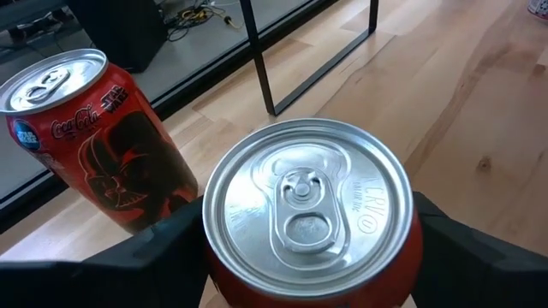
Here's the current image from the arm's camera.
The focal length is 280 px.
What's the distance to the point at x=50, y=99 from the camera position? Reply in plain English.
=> Close to 5.0 in.
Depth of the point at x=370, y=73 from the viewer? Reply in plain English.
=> About 12.0 in from the camera.
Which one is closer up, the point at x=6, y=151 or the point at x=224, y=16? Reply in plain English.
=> The point at x=6, y=151, I think.
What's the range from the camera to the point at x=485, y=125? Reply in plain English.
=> 9.2 in, roughly.
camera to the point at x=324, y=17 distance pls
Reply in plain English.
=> 15.9 in, roughly.
